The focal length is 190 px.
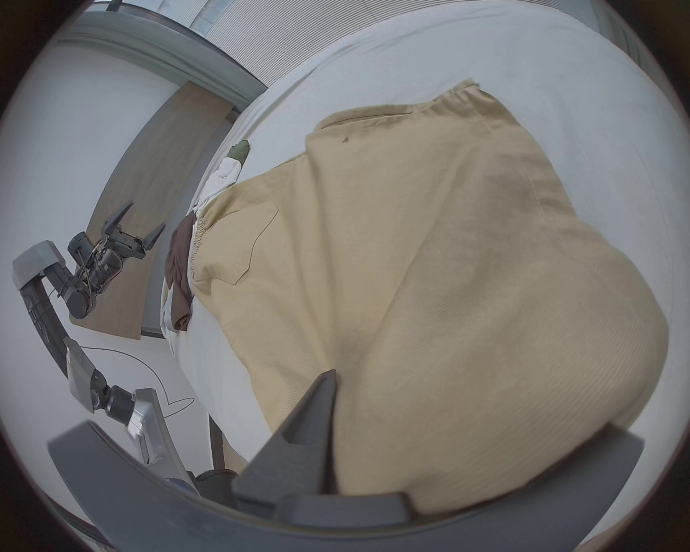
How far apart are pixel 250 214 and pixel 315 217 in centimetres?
14.6

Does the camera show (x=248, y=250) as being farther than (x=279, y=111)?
No

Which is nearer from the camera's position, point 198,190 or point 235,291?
point 235,291

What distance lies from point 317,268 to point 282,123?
0.411m

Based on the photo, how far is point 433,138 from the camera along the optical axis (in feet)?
0.355

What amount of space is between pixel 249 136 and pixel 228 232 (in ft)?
1.543

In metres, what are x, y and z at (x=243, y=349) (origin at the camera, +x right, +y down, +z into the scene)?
(-0.088, 0.062, 0.145)

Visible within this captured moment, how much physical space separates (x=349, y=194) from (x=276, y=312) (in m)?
0.106

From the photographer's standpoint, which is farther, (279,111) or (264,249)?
(279,111)

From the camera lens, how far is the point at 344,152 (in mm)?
139

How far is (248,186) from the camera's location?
24.7 centimetres

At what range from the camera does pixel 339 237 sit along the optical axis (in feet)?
0.370

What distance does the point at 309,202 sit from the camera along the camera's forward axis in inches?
6.01

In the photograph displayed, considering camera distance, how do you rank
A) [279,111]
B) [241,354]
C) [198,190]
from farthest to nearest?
[198,190], [279,111], [241,354]

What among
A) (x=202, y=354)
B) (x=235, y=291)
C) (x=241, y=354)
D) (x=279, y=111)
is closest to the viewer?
(x=241, y=354)

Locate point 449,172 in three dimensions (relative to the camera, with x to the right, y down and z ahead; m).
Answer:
(0.064, -0.064, 0.095)

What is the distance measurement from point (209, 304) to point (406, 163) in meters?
0.285

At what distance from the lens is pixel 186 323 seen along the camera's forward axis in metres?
0.352

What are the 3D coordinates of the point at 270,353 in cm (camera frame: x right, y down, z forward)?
(-5.7, 5.9, 13.3)

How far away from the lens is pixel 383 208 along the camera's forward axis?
10.7cm

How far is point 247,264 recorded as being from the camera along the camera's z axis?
0.187 m

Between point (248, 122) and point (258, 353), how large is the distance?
88.7 cm

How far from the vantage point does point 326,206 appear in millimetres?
124
